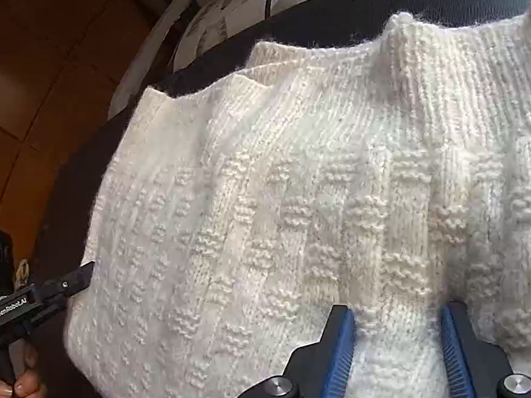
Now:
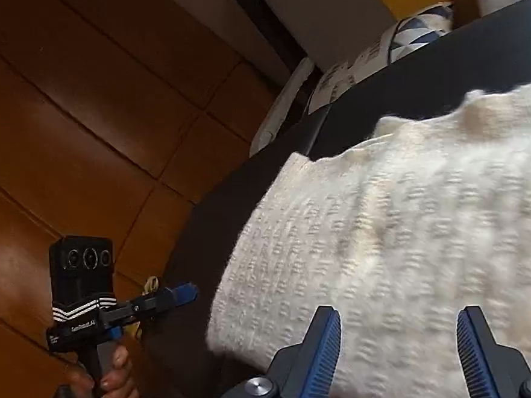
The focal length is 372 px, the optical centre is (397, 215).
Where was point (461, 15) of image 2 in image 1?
out of view
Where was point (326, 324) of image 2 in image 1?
on the gripper
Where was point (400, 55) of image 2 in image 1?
[283, 2]
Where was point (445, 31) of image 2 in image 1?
out of view
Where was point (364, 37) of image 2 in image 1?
out of view
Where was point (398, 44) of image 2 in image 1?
out of view
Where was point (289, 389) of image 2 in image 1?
on the gripper
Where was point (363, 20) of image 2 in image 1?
out of view
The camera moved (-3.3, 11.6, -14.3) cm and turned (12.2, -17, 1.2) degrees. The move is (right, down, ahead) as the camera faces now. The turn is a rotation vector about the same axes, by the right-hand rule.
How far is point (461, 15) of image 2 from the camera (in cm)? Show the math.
Same point in image 1: out of view, so can't triangulate
Estimated depth ~ 85.3 cm
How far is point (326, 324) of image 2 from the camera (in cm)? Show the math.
Same point in image 1: it moves with the camera, so can't triangulate
Estimated depth ~ 10.7 cm
